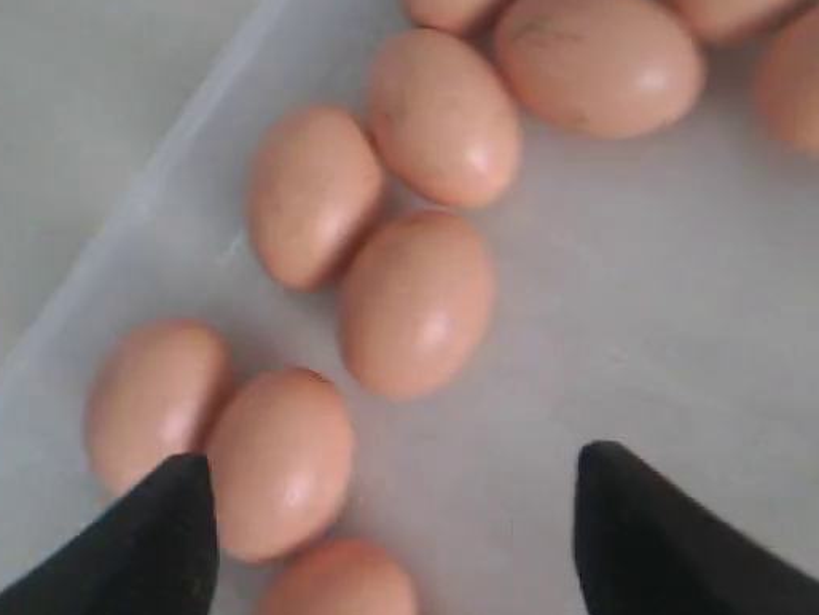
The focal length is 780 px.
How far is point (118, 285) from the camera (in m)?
0.292
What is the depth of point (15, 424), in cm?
29.6
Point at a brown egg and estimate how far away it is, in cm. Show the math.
Location: (418, 301)
Edge pixels: (416, 214), (416, 395)
Size in pixels = 395 - 214 = 181 px
Physical size ≈ 5.3 cm
Depth = focal length · physical size / size in pixels = 780 · 5.3 / 181 = 22.8 cm
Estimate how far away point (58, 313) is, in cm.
29.7
